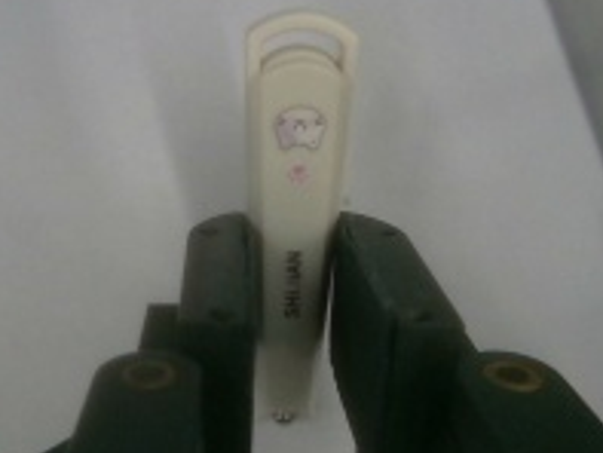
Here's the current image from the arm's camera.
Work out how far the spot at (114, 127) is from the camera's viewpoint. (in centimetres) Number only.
13.1
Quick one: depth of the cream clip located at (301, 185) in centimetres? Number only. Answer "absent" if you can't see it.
8.5
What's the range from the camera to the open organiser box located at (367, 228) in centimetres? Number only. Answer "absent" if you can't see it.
absent
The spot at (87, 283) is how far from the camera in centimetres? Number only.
12.8
